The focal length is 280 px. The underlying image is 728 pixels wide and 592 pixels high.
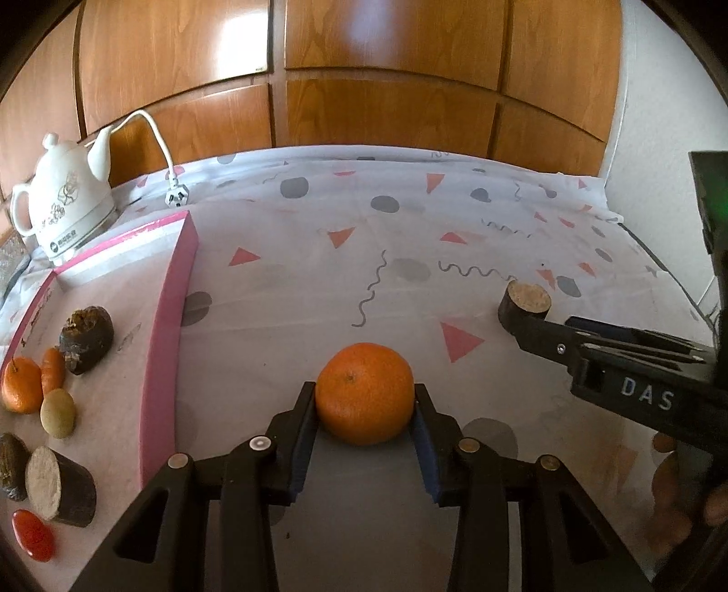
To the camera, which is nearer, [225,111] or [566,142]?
[225,111]

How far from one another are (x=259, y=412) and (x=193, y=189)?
0.37 meters

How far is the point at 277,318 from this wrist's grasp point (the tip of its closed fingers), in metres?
0.06

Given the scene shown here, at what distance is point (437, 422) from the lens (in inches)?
3.53

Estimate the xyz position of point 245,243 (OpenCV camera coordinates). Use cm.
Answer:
(-9.6, -6.1, 21.2)

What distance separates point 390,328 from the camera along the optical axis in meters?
0.16

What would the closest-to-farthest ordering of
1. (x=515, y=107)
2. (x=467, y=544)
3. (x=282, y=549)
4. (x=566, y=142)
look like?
(x=467, y=544)
(x=282, y=549)
(x=515, y=107)
(x=566, y=142)

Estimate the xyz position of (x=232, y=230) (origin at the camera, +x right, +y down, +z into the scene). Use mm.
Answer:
(-116, -78, 224)

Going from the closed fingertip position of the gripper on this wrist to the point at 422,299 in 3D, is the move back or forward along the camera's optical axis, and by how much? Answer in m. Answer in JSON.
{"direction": "forward", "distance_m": 0.048}

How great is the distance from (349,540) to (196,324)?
13.8 cm

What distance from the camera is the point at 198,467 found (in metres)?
0.07

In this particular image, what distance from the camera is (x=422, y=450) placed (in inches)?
3.41

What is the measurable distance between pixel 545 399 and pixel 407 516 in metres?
0.10

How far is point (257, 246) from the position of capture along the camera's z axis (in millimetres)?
210

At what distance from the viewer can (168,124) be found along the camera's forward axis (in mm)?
287

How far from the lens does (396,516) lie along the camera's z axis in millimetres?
86

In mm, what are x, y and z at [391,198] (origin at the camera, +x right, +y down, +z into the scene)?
(33, -131, 288)

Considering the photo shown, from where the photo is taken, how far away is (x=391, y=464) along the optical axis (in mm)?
102

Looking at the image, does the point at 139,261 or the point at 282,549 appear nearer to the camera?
the point at 282,549

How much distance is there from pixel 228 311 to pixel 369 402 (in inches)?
4.27

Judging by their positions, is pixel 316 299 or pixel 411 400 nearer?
pixel 411 400

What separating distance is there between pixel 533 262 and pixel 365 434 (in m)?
0.23

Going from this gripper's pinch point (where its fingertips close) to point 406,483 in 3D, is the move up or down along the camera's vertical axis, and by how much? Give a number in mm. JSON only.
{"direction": "down", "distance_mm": 31}

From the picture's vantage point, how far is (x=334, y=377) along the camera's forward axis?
4.08 inches

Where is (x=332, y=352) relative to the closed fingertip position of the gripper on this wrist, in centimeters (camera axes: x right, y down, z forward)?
(-1.5, -1.7, 1.2)

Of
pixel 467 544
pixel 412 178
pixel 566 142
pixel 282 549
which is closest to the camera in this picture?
pixel 467 544

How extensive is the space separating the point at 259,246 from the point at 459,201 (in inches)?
9.38
